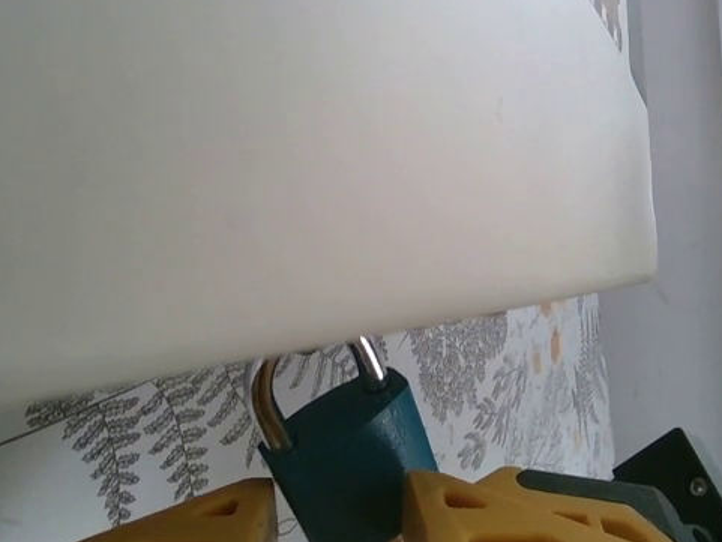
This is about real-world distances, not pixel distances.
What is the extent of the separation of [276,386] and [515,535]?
92 mm

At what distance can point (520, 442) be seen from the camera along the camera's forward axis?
32.0 cm

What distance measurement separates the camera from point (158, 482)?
0.394ft

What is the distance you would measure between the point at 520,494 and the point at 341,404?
54 millimetres

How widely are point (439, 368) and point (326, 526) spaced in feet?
0.52

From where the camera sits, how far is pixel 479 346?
0.28m

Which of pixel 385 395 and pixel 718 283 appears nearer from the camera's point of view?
pixel 385 395

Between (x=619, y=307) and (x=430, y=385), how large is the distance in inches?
17.12

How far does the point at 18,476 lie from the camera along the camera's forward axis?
96mm

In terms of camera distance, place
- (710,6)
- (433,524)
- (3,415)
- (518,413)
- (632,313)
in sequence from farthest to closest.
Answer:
1. (632,313)
2. (710,6)
3. (518,413)
4. (3,415)
5. (433,524)

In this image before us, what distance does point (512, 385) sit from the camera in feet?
1.04

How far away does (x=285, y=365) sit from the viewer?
15.9 centimetres

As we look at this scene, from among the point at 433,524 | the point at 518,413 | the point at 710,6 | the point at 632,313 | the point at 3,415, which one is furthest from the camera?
the point at 632,313

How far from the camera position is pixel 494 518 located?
74 millimetres

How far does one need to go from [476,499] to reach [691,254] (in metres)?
0.56

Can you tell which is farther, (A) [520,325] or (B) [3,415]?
(A) [520,325]

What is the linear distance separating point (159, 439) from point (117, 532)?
2.08 inches

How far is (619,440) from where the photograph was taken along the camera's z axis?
0.63 m

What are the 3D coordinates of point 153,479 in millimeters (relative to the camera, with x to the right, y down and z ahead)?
(-43, 43, 119)

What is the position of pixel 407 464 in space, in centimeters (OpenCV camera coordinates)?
(0.7, 2.9, 8.9)

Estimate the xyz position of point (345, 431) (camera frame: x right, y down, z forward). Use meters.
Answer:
(-0.002, 0.023, 0.084)

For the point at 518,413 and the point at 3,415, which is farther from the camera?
the point at 518,413

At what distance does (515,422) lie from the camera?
0.32 meters
